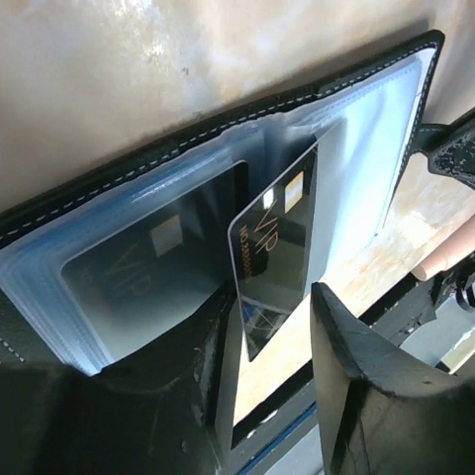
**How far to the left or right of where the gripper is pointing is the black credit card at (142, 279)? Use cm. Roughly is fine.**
left by 3 cm

